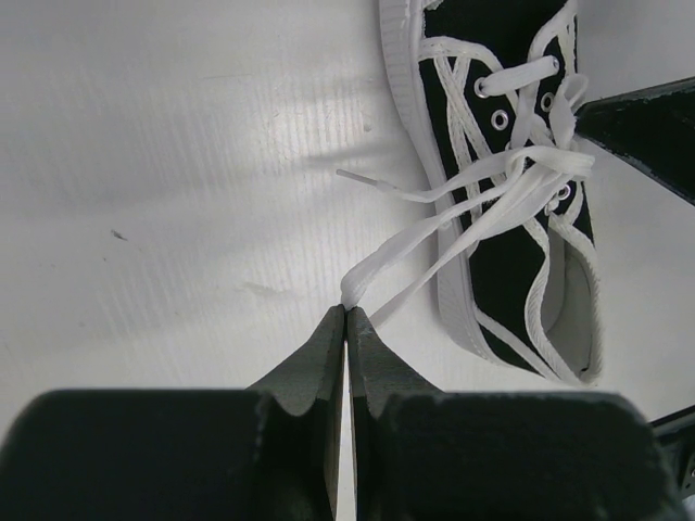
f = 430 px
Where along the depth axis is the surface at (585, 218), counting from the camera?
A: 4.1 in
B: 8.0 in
B
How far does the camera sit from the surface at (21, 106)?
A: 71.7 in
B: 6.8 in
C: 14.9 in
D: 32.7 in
B
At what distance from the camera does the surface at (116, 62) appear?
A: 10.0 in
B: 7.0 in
B
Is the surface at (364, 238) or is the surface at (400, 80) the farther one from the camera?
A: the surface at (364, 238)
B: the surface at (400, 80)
A
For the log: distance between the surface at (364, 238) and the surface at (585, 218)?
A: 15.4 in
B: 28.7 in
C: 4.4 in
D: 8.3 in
C
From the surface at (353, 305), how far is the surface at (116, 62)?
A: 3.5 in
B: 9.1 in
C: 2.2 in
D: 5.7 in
D
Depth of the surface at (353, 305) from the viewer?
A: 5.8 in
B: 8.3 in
A
